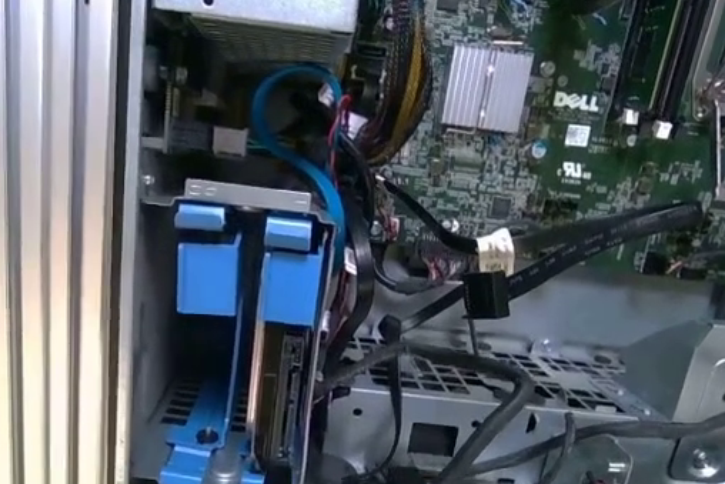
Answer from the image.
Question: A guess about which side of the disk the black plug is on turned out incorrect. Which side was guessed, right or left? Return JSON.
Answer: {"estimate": "left"}

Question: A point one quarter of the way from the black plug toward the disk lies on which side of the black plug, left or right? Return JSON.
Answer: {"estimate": "left"}

